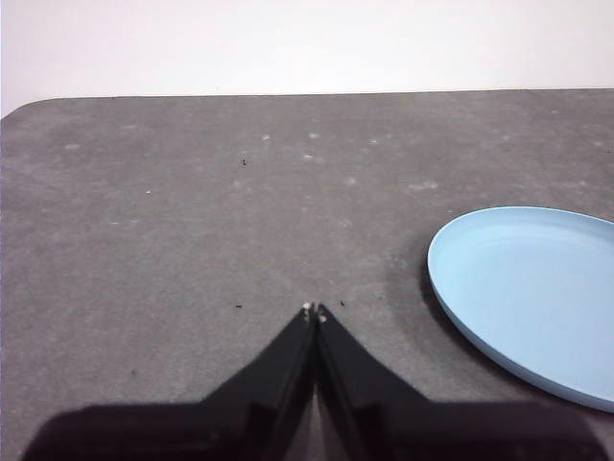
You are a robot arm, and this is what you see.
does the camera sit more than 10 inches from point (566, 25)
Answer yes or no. yes
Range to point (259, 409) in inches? From where the picture was taken, point (259, 409) is about 2.5 inches away.
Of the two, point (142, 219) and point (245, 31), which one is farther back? Between point (142, 219) and point (245, 31), the more distant from the lens is point (245, 31).
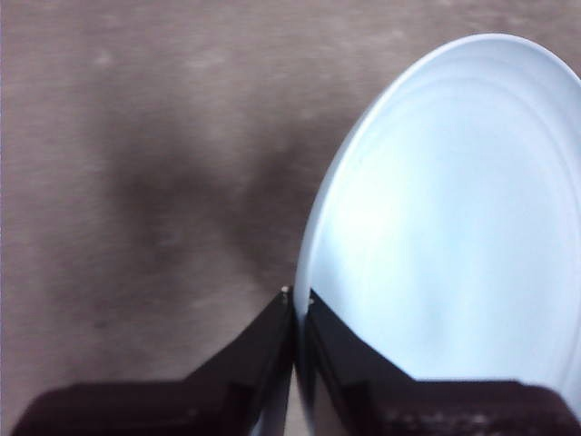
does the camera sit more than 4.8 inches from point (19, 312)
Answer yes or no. yes
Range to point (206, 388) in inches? From where the picture was taken, point (206, 388) is about 2.2 inches away.
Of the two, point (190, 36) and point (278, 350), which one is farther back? Between point (190, 36) and point (278, 350), the more distant from the lens is point (190, 36).
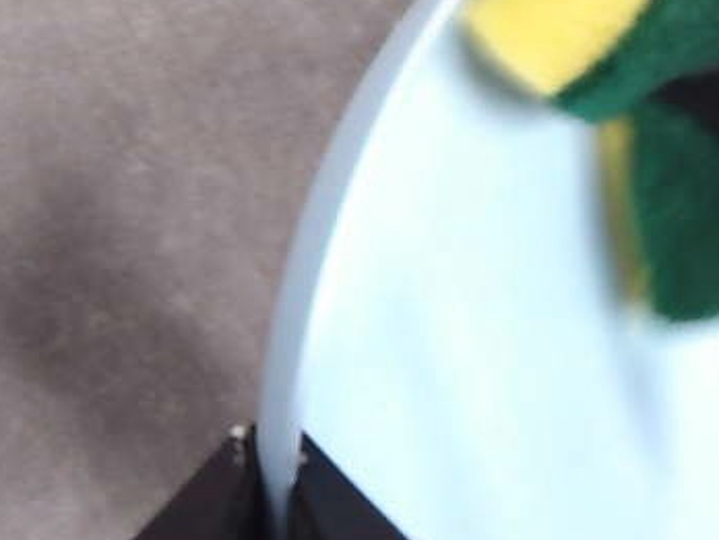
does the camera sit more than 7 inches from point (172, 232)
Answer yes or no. yes
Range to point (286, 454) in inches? From where the picture was taken, point (286, 454) is about 4.6 inches away.
